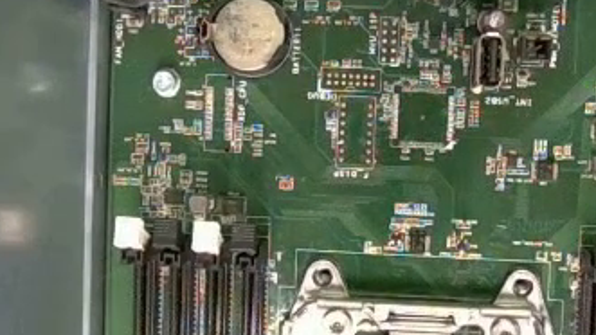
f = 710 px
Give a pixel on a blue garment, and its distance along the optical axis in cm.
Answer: I don't see the blue garment anywhere in the frame.
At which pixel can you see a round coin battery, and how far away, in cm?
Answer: 249,36, 19.3 cm
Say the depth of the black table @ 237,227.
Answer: No black table in view, so I can't say.
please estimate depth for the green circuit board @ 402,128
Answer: It's about 19.9 cm away.
